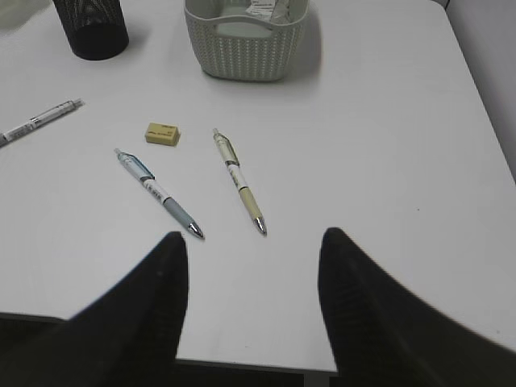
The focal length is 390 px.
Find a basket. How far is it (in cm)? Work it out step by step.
Pixel: (242, 52)
Opposite edges: (190, 41), (300, 41)
Apparent size = 300 - 190 = 110 px
True size ≈ 13.2 cm
Depth = focal length · true size / apparent size = 390 · 13.2 / 110 = 46.8 cm
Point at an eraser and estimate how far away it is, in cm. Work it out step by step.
Pixel: (162, 134)
Opposite edges: (146, 132), (179, 137)
Apparent size = √((179 - 146)² + (137 - 132)²) = 33 px
True size ≈ 3.6 cm
Depth = focal length · true size / apparent size = 390 · 3.6 / 33 = 42.5 cm
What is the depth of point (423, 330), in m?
0.070
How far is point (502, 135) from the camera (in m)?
0.486
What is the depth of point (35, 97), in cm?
48.1
